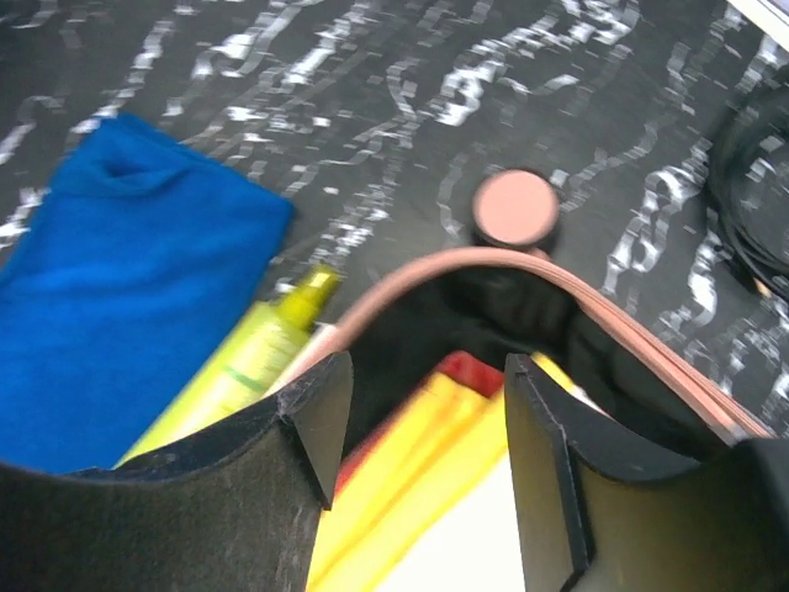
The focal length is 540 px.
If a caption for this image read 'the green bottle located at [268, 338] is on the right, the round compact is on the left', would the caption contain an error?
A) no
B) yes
B)

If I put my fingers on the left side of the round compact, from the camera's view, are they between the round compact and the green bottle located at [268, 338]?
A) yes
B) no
A)

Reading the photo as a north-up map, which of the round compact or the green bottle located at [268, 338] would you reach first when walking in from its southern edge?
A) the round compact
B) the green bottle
B)

